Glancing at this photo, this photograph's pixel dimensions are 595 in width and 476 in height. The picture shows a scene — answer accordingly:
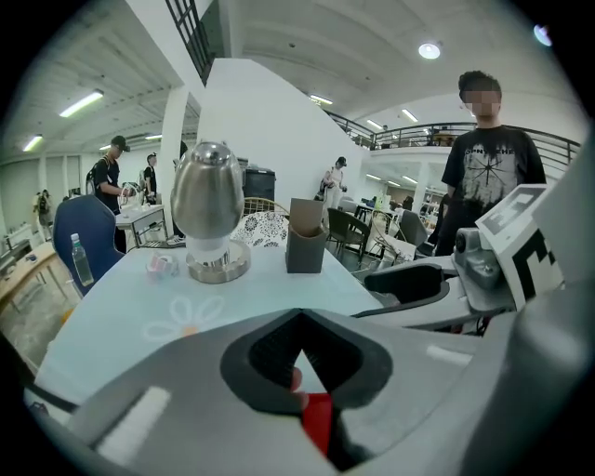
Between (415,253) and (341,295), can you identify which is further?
(415,253)

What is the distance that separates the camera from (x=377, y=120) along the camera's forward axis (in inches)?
136.87

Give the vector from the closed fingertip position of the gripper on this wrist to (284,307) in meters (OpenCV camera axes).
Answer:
(-0.032, 0.063, 0.116)

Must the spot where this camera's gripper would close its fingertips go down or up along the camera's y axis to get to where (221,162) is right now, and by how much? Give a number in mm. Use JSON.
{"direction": "up", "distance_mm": 100}

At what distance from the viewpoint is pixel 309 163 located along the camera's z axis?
275.1 cm

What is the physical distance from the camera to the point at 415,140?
3062 mm

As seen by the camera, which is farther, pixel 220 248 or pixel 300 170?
pixel 300 170

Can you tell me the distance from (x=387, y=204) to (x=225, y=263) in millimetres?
1709

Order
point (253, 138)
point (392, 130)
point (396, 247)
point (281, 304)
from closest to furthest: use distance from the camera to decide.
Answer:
point (281, 304)
point (396, 247)
point (253, 138)
point (392, 130)

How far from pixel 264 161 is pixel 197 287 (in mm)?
2798

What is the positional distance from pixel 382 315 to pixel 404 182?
6.098 meters

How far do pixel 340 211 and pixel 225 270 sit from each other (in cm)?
122.7

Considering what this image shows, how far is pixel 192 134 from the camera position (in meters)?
2.920

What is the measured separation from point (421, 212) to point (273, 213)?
4553 mm

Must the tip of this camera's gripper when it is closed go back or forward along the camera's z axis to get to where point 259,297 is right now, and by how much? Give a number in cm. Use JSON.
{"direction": "forward", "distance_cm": 12.7}

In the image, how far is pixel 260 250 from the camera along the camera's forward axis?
1.287ft

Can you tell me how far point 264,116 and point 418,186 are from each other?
426.2 cm

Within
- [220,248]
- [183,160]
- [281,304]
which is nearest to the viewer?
[183,160]

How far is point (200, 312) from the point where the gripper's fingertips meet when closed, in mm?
190

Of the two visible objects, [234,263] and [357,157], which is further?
[357,157]

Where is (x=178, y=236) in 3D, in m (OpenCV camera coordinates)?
(-1.586, -0.038, 1.508)

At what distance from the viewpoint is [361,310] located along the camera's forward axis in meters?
0.232

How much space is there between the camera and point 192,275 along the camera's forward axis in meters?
0.244

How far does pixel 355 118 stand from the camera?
3738 mm

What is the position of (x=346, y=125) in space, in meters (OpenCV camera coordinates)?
(1.490, -3.596, 3.608)

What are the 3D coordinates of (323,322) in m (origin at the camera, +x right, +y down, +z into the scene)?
(0.016, 0.054, 0.083)

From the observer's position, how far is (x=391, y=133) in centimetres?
350.5
